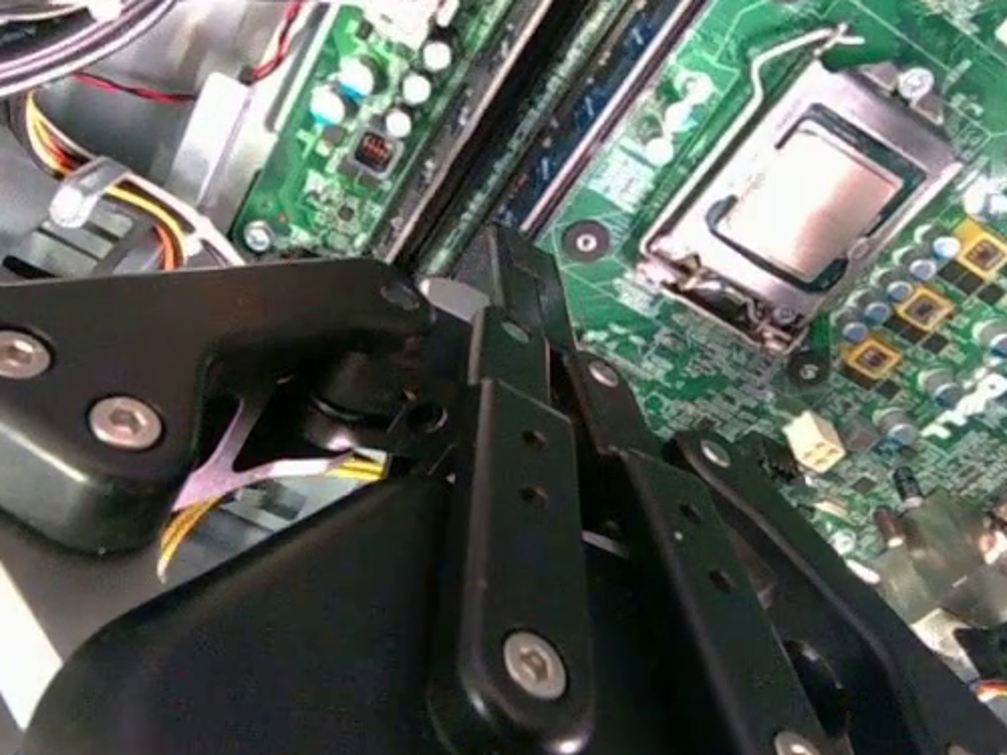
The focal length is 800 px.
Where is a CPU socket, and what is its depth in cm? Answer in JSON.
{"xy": [798, 202], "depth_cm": 18.9}
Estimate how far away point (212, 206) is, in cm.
21.4
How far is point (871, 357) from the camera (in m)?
0.21
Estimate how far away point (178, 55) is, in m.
0.20
